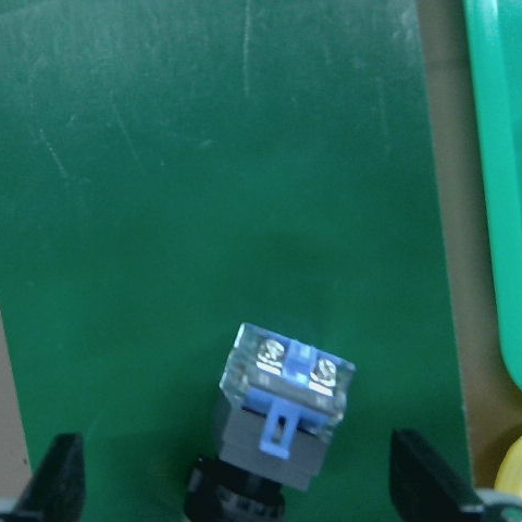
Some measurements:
**Check the wrist cam and decide if the hand goes up or down to aim at the blue clip near <284, 409>.**
up

**Do I correct left or right to get aligned with the blue clip near <284, 409>?**
right

